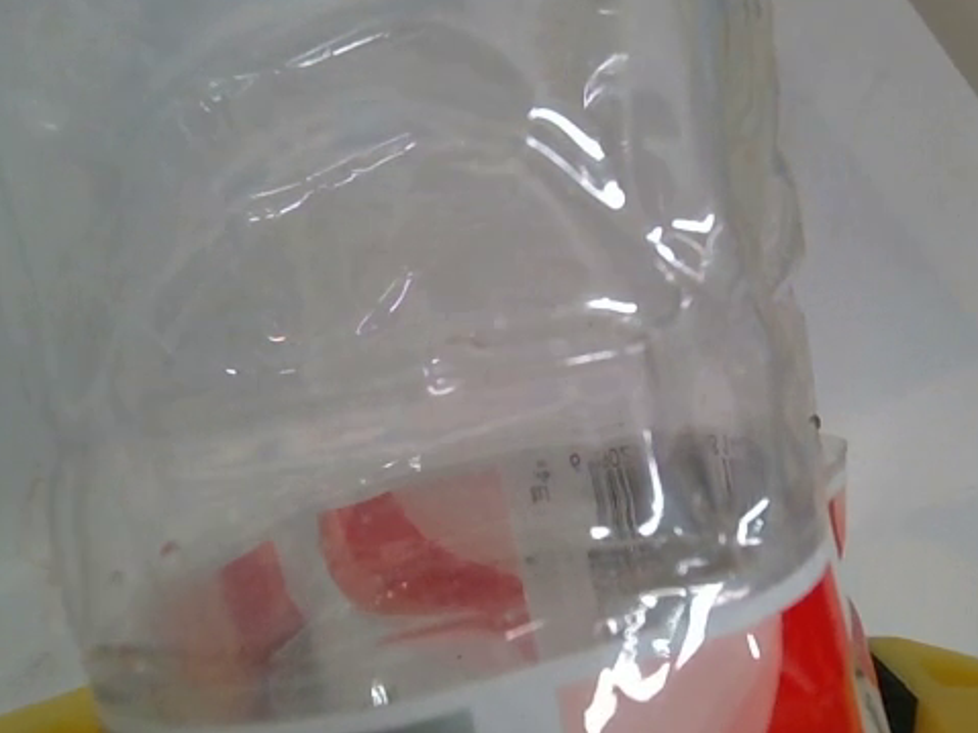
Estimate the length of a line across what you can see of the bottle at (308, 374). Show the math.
Real size ≈ 27.3 cm
Opposite edges: (28, 377), (806, 371)
Apparent size = √((806 - 28)² + (377 - 371)²) = 778 px
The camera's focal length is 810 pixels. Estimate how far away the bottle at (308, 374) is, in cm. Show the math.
Depth = focal length × real size / apparent size = 810 × 27.3 / 778 = 28.4 cm
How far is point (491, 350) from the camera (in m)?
0.266
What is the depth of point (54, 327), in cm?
20.3
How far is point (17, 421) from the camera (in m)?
0.192
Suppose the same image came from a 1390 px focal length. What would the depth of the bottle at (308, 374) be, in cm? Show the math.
Depth = focal length × real size / apparent size = 1390 × 27.3 / 778 = 48.8 cm
